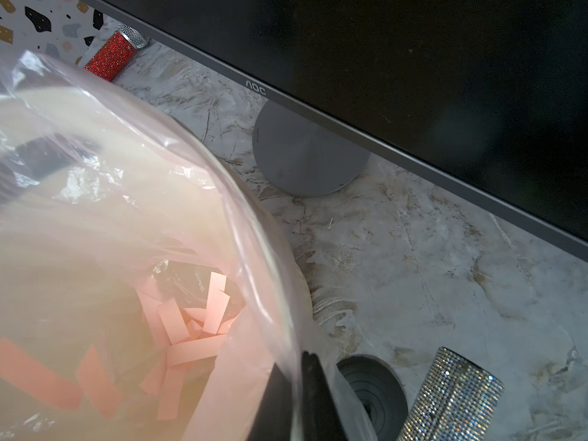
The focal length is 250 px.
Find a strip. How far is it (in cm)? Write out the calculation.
Position in the image: (168, 311)
Edge pixels: (165, 302), (181, 342)
Apparent size = sqrt((181 - 165)**2 + (342 - 302)**2) = 43 px
Actual size ~ 4.9 cm
Distance = focal length * actual size / apparent size = 250 * 4.9 / 43 = 28.5 cm
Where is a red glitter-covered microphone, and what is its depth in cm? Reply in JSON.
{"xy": [111, 58], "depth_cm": 48.1}
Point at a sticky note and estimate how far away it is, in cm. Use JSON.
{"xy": [11, 362], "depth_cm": 18.8}
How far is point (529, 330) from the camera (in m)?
0.328
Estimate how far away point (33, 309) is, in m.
0.198
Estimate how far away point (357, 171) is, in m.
0.390
